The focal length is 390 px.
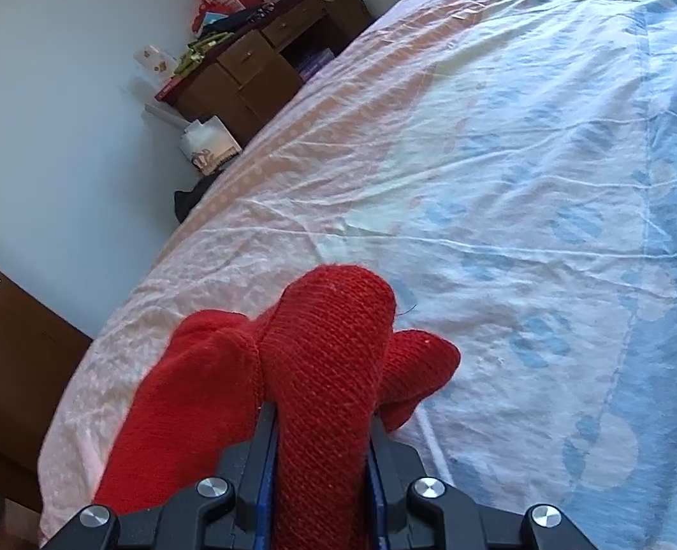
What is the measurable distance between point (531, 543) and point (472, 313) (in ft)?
0.445

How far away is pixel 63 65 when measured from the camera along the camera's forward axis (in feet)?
4.598

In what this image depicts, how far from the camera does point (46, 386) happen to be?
137.7cm

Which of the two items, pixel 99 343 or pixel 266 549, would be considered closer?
pixel 266 549

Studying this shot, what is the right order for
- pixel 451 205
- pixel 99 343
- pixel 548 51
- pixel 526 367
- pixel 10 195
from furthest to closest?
pixel 10 195, pixel 99 343, pixel 548 51, pixel 451 205, pixel 526 367

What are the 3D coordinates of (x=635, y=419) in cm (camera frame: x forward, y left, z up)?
(10.7, -11.2, -4.9)

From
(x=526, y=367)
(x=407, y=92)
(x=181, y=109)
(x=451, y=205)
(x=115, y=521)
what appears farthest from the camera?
(x=181, y=109)

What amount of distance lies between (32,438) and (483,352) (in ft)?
6.550

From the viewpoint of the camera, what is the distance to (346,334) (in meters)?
0.102

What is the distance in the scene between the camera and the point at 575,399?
0.128m

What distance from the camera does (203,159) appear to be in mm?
1893

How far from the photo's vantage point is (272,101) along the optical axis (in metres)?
1.633

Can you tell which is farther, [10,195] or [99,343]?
[10,195]

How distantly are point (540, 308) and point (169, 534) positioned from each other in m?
0.167

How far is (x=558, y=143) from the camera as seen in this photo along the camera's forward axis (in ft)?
0.715

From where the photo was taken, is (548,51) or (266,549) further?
(548,51)

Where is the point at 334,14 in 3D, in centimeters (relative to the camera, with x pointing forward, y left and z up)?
(180.9, -0.3, 143.7)

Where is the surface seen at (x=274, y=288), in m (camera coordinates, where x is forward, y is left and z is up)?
(0.291, 0.048, -0.010)

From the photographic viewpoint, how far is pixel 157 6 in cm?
167.7

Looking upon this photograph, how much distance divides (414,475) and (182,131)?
216.6 cm

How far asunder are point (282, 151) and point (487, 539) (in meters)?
0.428

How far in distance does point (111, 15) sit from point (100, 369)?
2.122m

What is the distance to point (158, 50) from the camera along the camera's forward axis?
5.159 ft
